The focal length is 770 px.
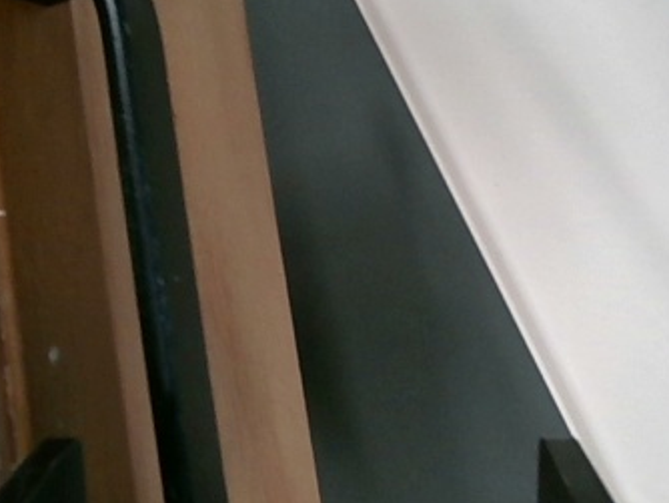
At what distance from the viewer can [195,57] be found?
222 mm

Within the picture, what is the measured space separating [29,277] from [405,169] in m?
0.271

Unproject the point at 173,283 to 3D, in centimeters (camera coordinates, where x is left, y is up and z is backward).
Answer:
(3.0, -0.6, -14.7)

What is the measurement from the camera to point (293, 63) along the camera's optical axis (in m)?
0.424

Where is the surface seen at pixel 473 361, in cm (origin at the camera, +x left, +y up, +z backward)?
(-7.0, -5.5, -39.2)

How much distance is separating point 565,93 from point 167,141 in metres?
0.258

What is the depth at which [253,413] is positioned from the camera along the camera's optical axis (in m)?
0.221

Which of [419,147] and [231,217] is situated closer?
[231,217]

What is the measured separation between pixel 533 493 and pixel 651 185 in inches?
6.30

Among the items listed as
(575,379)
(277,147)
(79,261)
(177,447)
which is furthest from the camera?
(277,147)

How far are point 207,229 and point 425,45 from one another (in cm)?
21.6

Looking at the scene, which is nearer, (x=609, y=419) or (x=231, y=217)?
(x=231, y=217)

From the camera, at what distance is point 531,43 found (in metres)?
0.364

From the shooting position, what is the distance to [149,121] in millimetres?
147

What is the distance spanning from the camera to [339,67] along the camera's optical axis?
0.412 metres

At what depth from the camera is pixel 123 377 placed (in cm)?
17.2

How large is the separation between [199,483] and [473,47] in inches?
11.37

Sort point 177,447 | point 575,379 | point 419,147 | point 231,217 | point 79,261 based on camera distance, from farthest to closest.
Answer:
point 419,147, point 575,379, point 231,217, point 79,261, point 177,447

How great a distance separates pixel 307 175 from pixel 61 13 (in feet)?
0.860

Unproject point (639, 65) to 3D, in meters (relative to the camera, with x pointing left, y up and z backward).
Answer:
(-0.140, 0.085, -0.343)

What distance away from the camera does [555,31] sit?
358 mm

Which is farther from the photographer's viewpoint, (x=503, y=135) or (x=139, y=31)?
(x=503, y=135)

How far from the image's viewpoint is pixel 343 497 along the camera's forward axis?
0.433 metres
